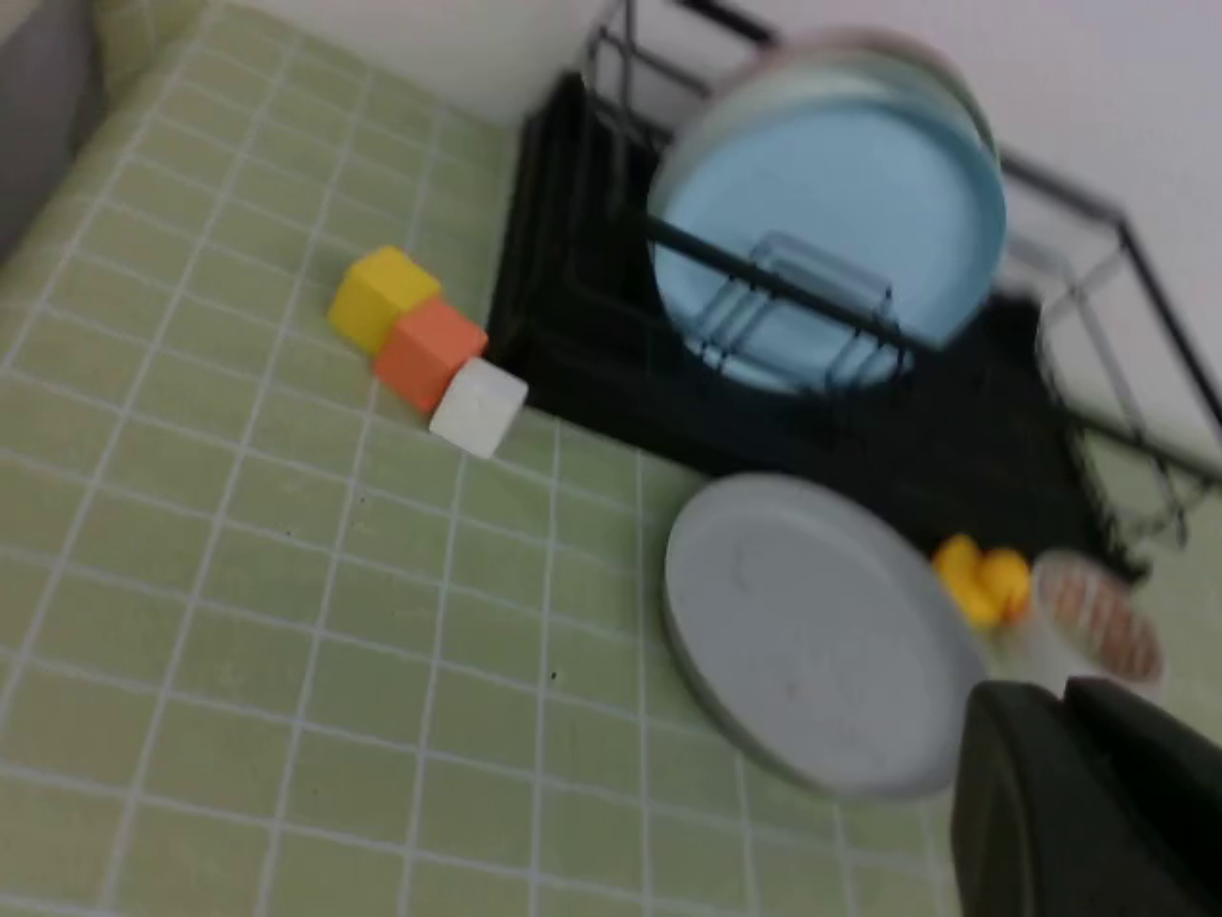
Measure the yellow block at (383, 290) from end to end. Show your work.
True span ≈ 4.8 cm
Edges: (341, 331), (412, 262)
Span in pixels = sqrt((412 - 341)^2 + (331 - 262)^2) = 99 px
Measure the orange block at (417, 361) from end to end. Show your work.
True span ≈ 4.9 cm
Edges: (393, 390), (459, 313)
Span in pixels = sqrt((459 - 393)^2 + (390 - 313)^2) = 101 px
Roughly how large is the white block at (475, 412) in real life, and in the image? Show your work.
True span ≈ 4.2 cm
Edges: (458, 446), (499, 369)
Span in pixels = sqrt((499 - 458)^2 + (446 - 369)^2) = 87 px
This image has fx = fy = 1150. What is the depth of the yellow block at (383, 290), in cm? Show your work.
Depth = focal length * true span / span in pixels = 1150 * 4.8 / 99 = 55.8 cm
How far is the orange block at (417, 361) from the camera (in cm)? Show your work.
Depth = focal length * true span / span in pixels = 1150 * 4.9 / 101 = 55.8 cm
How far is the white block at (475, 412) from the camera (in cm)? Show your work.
Depth = focal length * true span / span in pixels = 1150 * 4.2 / 87 = 55.5 cm
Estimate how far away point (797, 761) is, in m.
0.524
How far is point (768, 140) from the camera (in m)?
0.609
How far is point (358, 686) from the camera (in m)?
0.448
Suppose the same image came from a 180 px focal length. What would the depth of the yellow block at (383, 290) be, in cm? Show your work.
Depth = focal length * true span / span in pixels = 180 * 4.8 / 99 = 8.7 cm
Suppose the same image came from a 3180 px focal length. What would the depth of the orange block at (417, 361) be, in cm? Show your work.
Depth = focal length * true span / span in pixels = 3180 * 4.9 / 101 = 154.3 cm
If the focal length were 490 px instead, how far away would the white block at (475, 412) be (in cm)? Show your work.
Depth = focal length * true span / span in pixels = 490 * 4.2 / 87 = 23.7 cm
